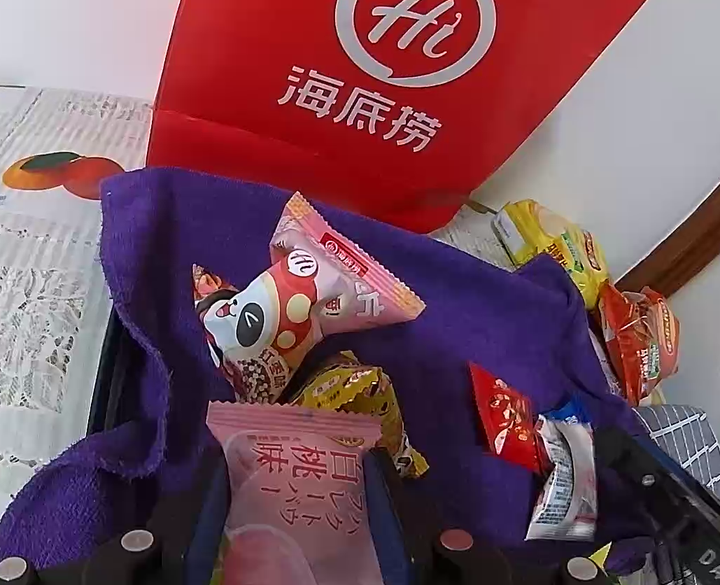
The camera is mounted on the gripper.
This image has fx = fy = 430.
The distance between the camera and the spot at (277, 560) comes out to 8 cm.
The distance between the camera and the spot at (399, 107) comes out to 23 cm.
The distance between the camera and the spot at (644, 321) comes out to 38 cm.
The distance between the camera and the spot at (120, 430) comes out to 12 cm.
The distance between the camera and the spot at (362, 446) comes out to 12 cm.
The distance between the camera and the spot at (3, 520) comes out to 8 cm.
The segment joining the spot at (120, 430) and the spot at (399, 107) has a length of 22 cm.
